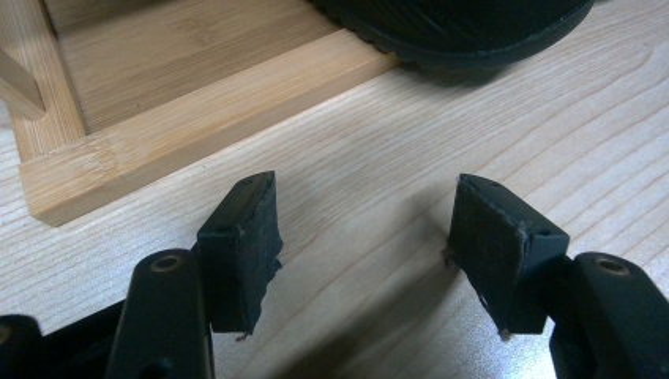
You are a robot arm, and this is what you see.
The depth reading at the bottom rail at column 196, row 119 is 11.4 centimeters.
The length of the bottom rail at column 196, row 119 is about 12.3 centimeters.
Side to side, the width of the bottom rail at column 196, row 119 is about 2.2 centimeters.
